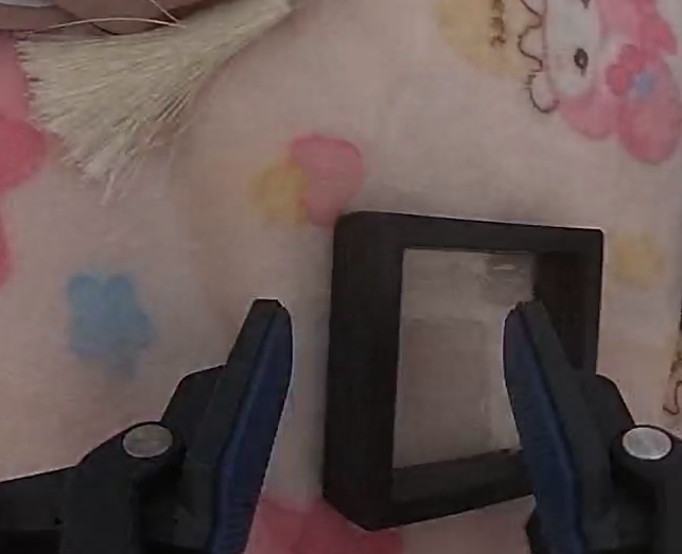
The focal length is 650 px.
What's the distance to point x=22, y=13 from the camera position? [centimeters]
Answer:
10.5 cm
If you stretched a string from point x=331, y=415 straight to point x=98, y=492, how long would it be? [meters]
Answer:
0.070 m
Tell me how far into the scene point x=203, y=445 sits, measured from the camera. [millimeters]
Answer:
84 mm
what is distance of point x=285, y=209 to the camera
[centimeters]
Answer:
13.5 cm
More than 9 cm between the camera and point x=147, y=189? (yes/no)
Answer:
Yes
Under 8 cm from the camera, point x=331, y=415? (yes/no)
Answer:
No
